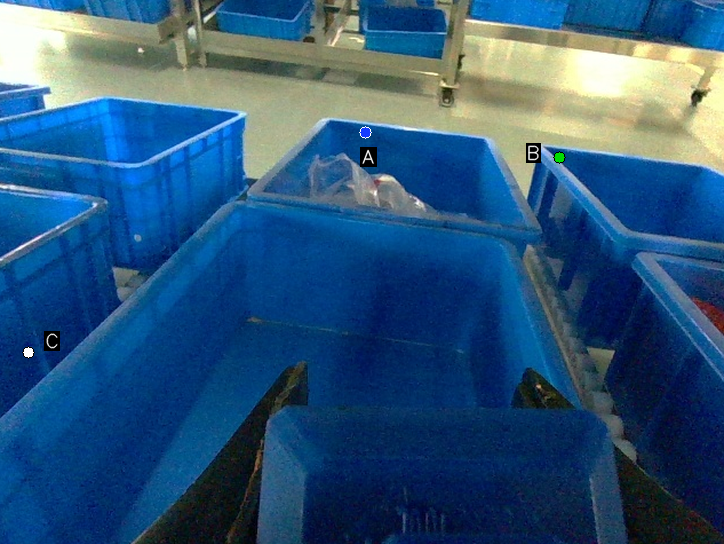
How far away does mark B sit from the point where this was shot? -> 0.921 metres
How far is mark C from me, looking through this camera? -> 0.426 metres
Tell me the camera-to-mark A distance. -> 0.949 metres
